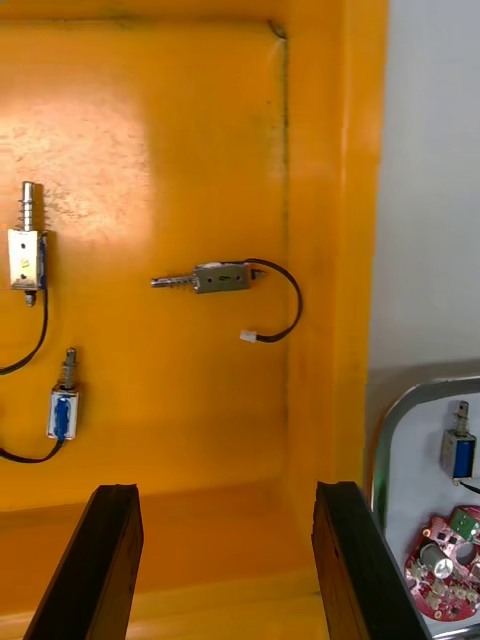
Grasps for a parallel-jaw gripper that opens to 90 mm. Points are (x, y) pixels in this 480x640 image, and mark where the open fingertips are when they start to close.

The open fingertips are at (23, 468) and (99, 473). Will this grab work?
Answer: No

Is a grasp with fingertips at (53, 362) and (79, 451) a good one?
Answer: No

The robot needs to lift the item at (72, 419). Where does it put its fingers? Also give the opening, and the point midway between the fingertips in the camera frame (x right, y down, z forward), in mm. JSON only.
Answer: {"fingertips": [[31, 401], [101, 416]], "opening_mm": 40, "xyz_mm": [-96, 58, 230]}

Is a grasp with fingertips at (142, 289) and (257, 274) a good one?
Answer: Yes

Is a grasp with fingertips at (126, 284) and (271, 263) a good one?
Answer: No

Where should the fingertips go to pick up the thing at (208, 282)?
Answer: [[198, 242], [200, 306]]

